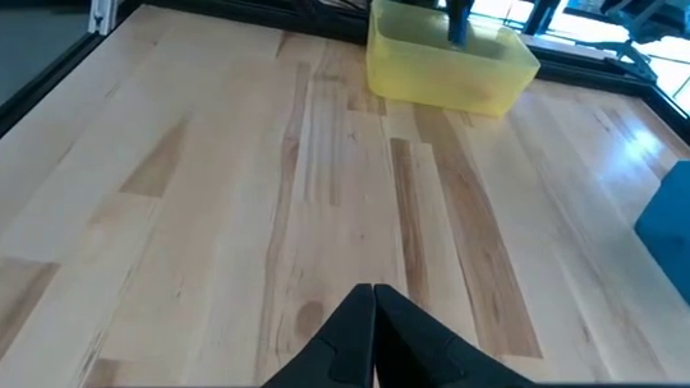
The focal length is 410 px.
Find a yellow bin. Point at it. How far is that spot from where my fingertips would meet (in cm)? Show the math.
Where the fingertips would meet: pixel (377, 301), depth: about 10.9 cm
Yellow bin: pixel (473, 78), depth: about 44.8 cm
Ahead = object depth - fingertip depth = 44.8 - 10.9 = 33.9 cm
Right of the fingertips: about 13.7 cm
Down from the fingertips: about -18.4 cm
Distance = sqrt(ahead^2 + right^2 + down^2) = sqrt(33.9^2 + 13.7^2 + (-18.4)^2) = 40.9 cm
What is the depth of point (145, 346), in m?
0.224
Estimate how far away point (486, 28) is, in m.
0.519
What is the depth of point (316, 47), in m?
0.529
